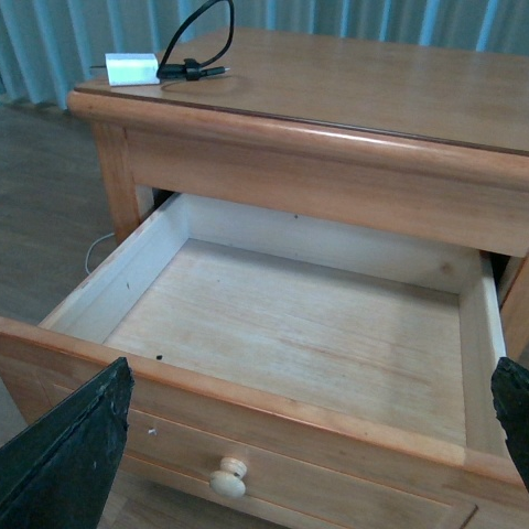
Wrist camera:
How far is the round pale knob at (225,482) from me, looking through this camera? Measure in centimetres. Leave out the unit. 27.0
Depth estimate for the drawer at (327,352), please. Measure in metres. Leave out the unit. 0.417
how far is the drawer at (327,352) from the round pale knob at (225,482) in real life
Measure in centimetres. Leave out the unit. 17.7
